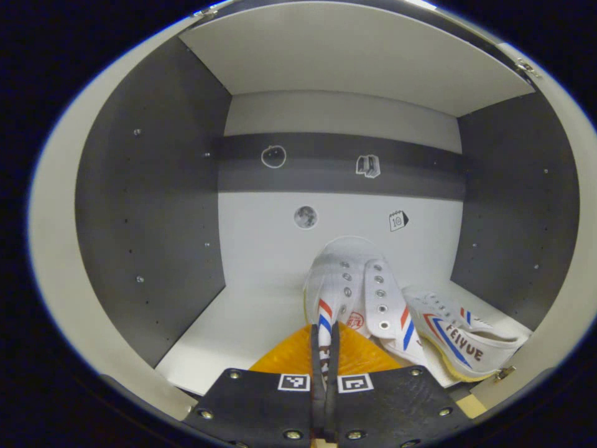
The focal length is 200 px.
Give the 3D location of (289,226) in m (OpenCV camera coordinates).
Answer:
(-0.017, 0.005, 0.375)

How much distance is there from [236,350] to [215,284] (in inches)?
7.03

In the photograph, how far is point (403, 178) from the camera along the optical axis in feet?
1.157

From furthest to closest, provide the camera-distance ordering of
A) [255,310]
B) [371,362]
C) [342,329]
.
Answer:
[255,310]
[342,329]
[371,362]

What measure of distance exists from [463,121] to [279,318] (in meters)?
0.630

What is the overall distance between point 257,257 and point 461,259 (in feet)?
1.517

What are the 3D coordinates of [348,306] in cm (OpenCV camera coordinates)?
(3.9, 7.7, 14.7)

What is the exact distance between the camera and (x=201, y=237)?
1.010 feet

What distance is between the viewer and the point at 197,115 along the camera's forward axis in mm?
235

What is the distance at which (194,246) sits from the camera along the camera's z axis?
28.7 centimetres

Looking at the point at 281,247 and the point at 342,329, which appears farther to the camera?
the point at 281,247

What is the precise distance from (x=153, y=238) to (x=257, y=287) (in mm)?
260

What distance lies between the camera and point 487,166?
25.3 centimetres

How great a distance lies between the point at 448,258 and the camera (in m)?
0.378

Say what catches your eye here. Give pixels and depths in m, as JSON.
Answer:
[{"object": "shelf", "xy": [237, 323], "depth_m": 0.260}]

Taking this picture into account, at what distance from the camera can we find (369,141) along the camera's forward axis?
34.2 centimetres

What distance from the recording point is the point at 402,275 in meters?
0.388

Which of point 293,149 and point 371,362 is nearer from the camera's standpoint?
point 371,362
